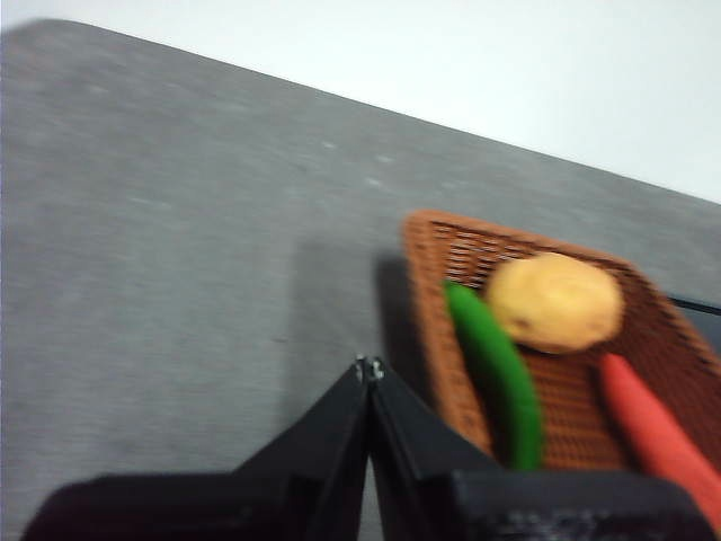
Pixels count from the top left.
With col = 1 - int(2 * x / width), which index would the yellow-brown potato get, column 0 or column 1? Column 0.
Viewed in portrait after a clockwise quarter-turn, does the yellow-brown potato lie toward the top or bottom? Bottom.
